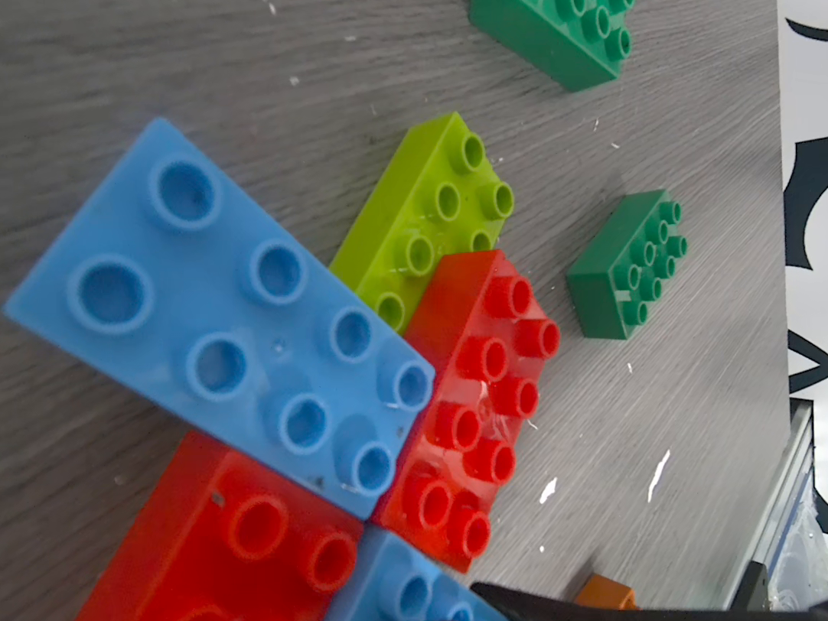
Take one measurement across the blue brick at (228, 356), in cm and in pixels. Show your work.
True size ≈ 2.8 cm
Opposite edges: (181, 416), (310, 254)
Size in the image = √((310 - 181)² + (416 - 254)²) = 207 px
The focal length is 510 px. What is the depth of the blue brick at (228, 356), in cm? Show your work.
Depth = focal length × true size / size in the image = 510 × 2.8 / 207 = 6.9 cm
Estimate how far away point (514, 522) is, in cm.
19.6
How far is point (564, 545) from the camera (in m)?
0.224
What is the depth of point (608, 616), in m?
0.107
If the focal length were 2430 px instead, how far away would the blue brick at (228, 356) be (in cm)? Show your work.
Depth = focal length × true size / size in the image = 2430 × 2.8 / 207 = 32.9 cm
